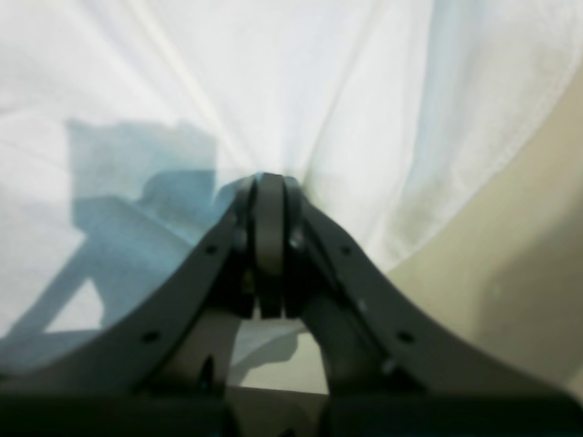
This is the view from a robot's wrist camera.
> I'd like the distance from the camera to pixel (x=252, y=108). (in inches) Format: JSON
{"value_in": 5.1}
> What's the z-distance of pixel (x=99, y=206) from the camera? (in inches) Format: JSON
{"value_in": 5.3}
> Looking at this photo, would you say pixel (x=148, y=152) is nearer to the camera than pixel (x=274, y=210)? Format: JSON
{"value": false}
